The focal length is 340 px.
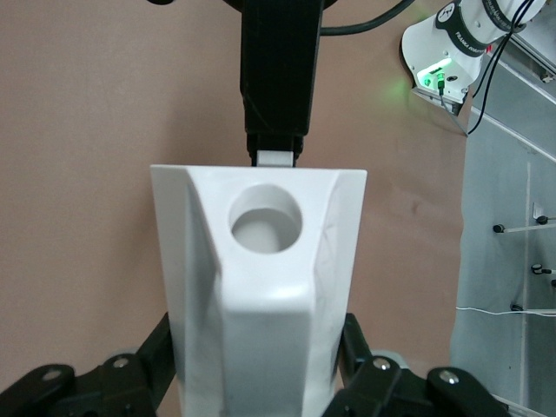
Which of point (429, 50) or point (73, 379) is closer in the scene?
point (73, 379)

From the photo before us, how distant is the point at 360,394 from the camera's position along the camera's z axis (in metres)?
0.089

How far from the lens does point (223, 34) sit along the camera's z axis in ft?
1.929

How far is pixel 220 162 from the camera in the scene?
0.555 metres

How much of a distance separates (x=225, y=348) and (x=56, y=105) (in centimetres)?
50.3

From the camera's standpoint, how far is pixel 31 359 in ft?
1.364

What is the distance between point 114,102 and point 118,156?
0.272 ft

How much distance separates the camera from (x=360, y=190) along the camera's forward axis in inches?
4.79

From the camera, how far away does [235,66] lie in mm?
590

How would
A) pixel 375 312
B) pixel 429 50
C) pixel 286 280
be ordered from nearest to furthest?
pixel 286 280, pixel 375 312, pixel 429 50

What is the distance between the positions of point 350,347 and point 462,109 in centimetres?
90.8

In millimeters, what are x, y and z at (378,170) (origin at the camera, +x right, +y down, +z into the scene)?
(204, -87, 705)

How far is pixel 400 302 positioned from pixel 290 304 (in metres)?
0.662

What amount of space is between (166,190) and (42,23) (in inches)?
20.86

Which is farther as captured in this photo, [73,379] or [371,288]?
[371,288]

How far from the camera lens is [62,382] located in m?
0.103

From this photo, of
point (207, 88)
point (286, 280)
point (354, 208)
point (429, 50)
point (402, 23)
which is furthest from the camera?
point (402, 23)

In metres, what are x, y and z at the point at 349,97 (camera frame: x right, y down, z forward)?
(0.143, -0.237, 0.696)

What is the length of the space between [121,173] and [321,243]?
0.460 metres

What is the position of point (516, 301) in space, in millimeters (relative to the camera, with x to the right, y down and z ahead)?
(1444, 549, 2043)

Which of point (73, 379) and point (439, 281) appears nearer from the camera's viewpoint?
point (73, 379)

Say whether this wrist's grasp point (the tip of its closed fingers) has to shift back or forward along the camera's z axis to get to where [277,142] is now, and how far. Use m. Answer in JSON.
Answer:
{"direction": "forward", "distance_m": 0.044}

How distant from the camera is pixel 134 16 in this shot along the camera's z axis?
1.719ft

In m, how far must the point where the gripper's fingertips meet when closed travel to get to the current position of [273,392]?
0.057

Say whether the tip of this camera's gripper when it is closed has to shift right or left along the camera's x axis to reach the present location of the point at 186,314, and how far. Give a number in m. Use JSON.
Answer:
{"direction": "left", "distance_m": 0.022}

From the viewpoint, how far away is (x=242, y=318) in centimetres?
9.4

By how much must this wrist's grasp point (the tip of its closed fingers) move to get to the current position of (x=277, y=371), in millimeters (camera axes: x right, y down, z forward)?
(9, -13, -60)
